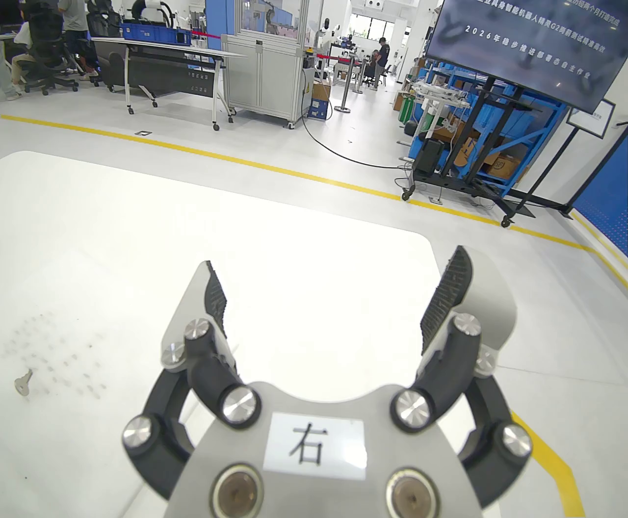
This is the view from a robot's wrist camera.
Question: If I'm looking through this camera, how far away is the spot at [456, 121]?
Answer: 2.53 meters.

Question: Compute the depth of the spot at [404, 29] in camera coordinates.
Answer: 5.18 meters.

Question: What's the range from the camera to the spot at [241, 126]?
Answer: 2.84 meters.

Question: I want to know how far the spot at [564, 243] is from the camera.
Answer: 2.09 meters.

